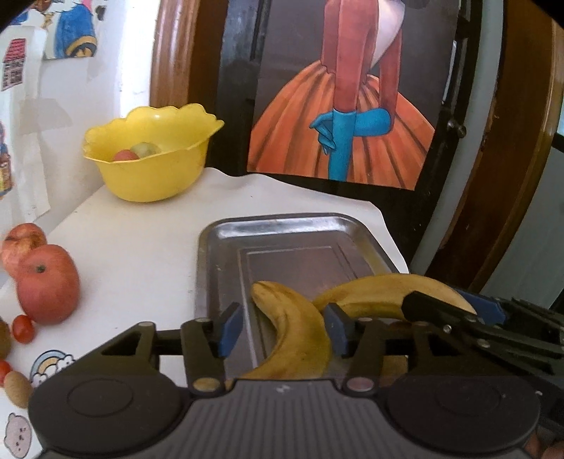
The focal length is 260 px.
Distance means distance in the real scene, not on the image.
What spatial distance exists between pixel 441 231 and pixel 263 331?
36.34 inches

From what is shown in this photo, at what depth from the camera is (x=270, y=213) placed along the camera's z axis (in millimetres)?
372

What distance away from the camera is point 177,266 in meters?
0.256

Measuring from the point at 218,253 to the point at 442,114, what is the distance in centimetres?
86.6

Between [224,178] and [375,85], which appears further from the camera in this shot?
[375,85]

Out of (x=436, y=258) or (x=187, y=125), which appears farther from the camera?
(x=436, y=258)

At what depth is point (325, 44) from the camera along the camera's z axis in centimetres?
53.1

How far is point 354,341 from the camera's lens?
9.4cm

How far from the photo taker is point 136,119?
36.9 centimetres

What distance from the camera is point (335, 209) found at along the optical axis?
0.420 meters

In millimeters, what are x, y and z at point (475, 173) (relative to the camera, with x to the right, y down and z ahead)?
(645, -243, 681)

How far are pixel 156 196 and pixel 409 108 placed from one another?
2.473 feet

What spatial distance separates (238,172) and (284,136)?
166mm

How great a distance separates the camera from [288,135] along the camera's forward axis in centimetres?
67.7

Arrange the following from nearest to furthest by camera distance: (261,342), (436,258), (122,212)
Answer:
(261,342) → (122,212) → (436,258)

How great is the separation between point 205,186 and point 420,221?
0.868m

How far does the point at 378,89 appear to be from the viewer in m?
0.624

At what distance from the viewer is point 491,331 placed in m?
0.084

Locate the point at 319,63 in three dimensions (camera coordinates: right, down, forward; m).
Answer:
(0.095, -0.479, 0.562)

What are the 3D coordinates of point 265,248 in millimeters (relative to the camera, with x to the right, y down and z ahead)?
(-20, 3, 296)

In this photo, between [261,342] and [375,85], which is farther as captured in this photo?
[375,85]

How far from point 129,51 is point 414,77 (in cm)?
75.9

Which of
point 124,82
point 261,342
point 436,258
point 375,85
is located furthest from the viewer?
point 436,258
